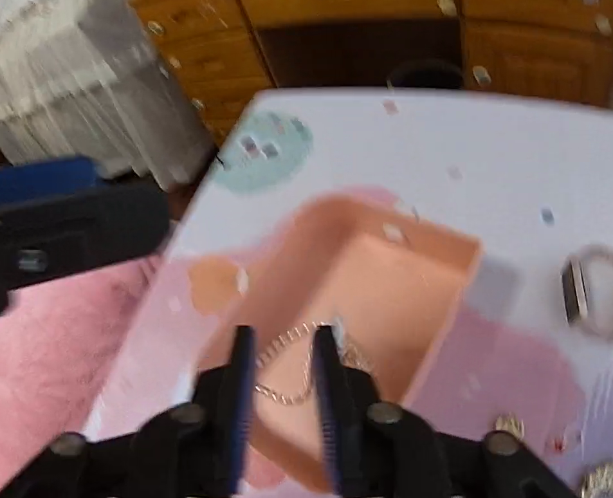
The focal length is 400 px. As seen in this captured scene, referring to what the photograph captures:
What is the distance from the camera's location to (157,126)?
3.917 ft

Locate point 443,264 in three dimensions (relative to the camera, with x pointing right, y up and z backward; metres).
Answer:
(0.099, -0.012, -0.273)

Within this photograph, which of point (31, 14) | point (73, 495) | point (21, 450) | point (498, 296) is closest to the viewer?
point (73, 495)

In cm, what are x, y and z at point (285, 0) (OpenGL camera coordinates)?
(-3.8, 54.3, -74.2)

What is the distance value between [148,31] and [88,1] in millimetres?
218

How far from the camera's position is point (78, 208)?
76 millimetres

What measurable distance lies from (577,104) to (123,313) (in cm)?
97.3

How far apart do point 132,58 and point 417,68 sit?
88.3 cm

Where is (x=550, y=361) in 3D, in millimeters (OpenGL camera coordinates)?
(164, -76, -219)

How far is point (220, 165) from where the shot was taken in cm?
41.4

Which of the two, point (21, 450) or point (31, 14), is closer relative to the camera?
point (21, 450)

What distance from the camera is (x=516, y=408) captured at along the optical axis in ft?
0.695

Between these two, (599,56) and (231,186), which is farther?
(599,56)

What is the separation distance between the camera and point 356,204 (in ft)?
0.913

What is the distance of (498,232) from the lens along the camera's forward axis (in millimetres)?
281

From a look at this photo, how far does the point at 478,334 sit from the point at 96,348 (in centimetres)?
51.7

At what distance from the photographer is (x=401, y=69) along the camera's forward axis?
1.112m

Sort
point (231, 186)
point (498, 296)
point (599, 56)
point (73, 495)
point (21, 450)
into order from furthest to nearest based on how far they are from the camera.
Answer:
point (599, 56), point (21, 450), point (231, 186), point (498, 296), point (73, 495)

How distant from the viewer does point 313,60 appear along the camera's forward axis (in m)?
1.060

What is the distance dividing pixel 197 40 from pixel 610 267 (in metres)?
1.030

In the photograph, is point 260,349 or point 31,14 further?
point 31,14

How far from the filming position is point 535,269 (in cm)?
25.6

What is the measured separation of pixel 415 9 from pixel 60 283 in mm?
841
